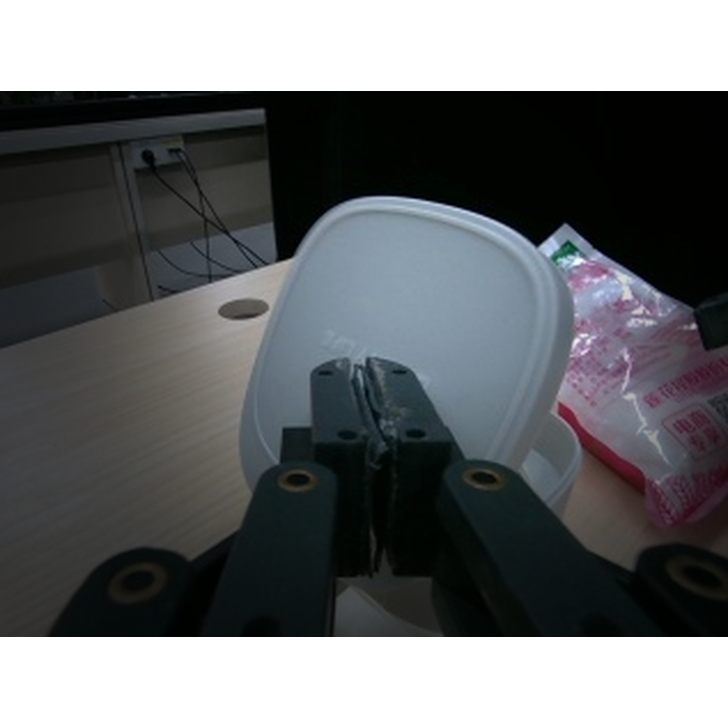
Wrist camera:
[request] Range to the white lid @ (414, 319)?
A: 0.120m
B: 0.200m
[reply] A
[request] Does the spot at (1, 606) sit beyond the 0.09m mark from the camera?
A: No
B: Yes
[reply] B
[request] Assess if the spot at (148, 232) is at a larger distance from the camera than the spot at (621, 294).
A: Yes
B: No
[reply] A
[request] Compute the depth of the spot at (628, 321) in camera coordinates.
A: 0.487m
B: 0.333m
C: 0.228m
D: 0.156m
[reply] B
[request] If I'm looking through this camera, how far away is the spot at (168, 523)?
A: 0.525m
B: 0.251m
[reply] B
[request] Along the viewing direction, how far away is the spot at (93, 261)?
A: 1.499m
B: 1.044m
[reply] A
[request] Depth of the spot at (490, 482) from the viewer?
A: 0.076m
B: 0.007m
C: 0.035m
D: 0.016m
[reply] A
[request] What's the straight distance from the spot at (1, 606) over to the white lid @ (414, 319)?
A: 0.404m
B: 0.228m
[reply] B
